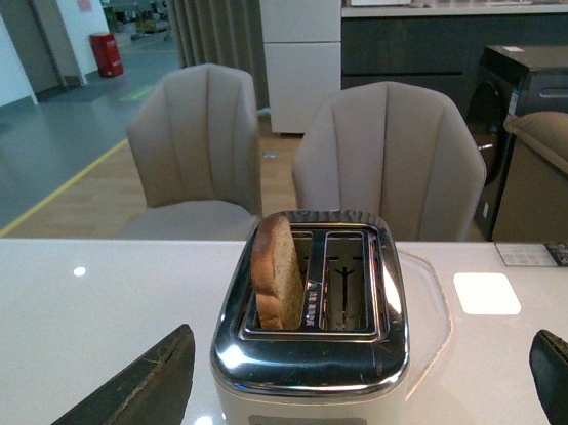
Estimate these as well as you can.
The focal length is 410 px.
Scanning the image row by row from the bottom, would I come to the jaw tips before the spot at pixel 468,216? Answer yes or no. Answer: Yes.
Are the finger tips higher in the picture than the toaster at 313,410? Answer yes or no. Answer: Yes.
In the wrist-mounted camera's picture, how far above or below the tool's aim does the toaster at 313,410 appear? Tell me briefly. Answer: Jog 6 in down.
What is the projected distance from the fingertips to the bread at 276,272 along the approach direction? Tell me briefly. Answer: Approx. 8 in.
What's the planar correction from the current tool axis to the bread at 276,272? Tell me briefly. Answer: You'd move 2 in left and 4 in down.
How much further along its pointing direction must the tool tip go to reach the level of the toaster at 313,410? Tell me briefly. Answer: Estimated 4 in.
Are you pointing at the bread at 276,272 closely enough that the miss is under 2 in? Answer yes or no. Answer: no
